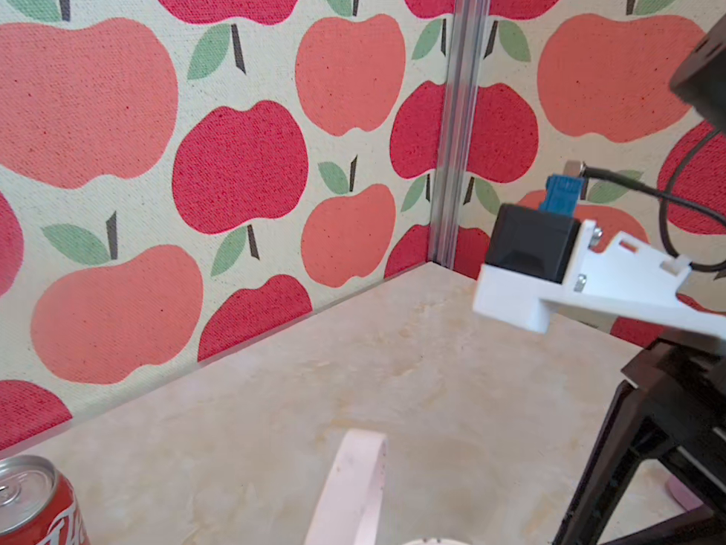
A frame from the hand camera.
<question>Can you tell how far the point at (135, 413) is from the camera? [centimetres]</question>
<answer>47.0 centimetres</answer>
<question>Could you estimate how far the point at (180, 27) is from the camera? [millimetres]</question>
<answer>480 millimetres</answer>
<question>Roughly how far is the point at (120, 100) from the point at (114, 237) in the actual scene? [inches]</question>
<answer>4.8 inches</answer>
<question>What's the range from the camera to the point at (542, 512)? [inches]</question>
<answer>16.2 inches</answer>
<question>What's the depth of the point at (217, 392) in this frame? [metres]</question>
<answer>0.509 metres</answer>
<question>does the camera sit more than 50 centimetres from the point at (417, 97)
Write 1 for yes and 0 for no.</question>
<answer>1</answer>
